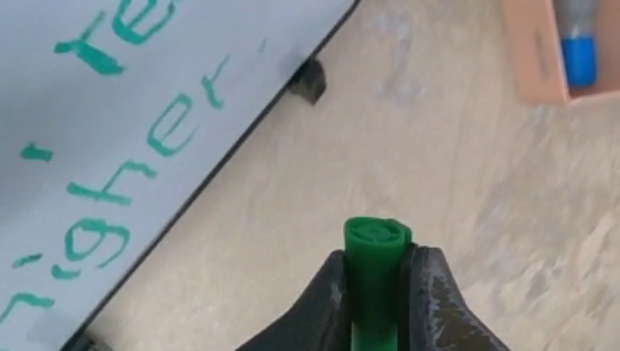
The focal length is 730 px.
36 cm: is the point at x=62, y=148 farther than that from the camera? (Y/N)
N.
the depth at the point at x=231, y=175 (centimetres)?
37.6
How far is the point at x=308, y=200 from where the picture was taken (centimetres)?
39.5
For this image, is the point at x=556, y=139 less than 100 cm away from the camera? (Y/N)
Y.
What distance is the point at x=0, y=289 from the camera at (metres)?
0.246
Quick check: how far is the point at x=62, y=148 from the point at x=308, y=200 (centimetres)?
18.8
